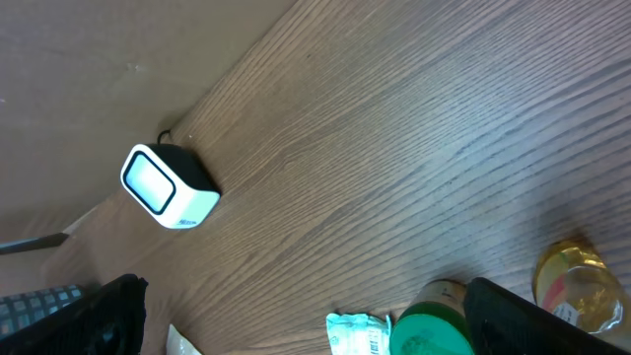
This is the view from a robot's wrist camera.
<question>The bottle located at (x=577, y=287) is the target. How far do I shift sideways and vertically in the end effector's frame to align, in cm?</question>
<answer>16.9 centimetres right / 7.8 centimetres down</answer>
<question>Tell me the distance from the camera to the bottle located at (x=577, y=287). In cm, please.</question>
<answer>~20.3 centimetres</answer>
